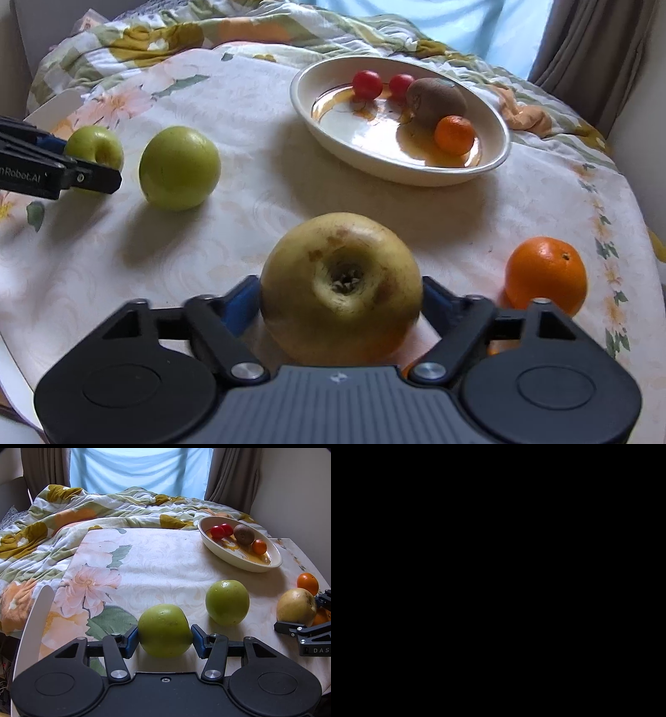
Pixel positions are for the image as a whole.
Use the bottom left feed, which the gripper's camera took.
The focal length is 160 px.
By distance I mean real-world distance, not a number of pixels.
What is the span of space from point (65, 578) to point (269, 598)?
31.7 centimetres

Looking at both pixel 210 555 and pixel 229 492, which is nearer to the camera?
pixel 210 555

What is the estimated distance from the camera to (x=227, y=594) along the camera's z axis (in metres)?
0.156

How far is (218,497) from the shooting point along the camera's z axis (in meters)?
1.246

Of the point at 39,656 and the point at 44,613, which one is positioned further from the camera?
the point at 44,613

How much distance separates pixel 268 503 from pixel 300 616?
1.255 m

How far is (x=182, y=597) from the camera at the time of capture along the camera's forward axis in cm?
20.3

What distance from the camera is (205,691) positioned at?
49 millimetres

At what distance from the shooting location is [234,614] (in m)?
0.155

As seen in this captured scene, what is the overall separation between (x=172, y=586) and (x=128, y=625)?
81 millimetres

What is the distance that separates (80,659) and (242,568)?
257 millimetres

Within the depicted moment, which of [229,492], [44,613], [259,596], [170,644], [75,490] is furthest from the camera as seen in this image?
[229,492]

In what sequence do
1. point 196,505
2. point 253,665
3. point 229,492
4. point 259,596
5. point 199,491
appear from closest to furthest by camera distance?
point 253,665, point 259,596, point 196,505, point 229,492, point 199,491

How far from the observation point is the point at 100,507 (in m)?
0.709

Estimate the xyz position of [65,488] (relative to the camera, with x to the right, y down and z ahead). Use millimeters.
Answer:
(-616, -594, 708)

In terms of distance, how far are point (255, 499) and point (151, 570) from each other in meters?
1.416

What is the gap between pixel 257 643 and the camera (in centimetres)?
8.3

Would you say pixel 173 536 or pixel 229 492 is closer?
pixel 173 536

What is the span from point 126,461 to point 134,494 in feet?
1.442

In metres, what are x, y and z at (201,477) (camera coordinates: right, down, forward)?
(0.339, -1.008, 1.245)

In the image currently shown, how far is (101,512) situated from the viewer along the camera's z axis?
2.373 feet

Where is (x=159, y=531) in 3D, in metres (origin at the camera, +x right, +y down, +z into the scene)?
(-0.012, -0.106, 0.322)

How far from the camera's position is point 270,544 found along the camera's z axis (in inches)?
12.03
